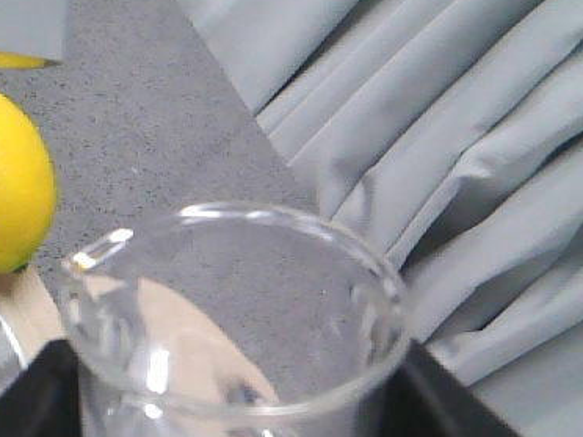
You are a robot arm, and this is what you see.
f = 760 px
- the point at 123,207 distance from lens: 48.0 cm
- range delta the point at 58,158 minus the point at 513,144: -9.2 cm
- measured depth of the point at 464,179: 57.0 cm
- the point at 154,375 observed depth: 13.1 cm
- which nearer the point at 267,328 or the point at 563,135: the point at 267,328
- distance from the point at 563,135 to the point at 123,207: 30.4 cm
